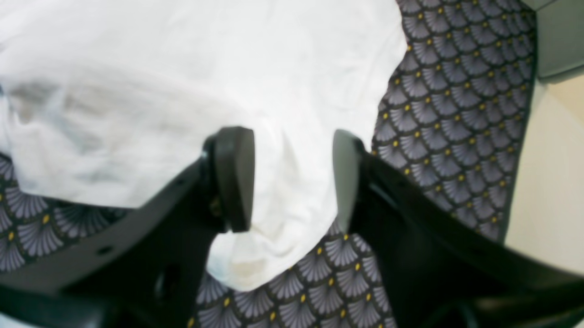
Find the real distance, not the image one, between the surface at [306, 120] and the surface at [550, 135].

0.307 metres

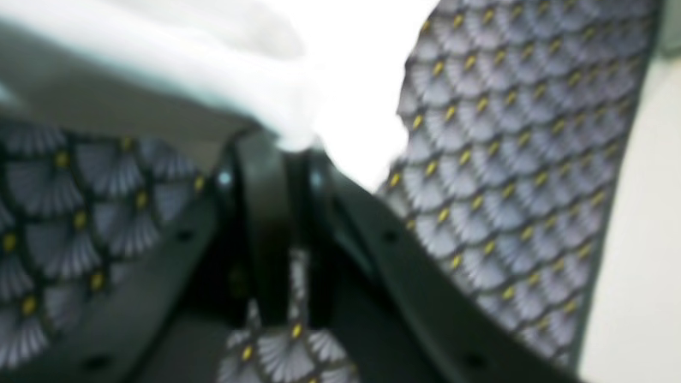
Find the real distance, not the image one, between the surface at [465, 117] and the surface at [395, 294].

0.252 metres

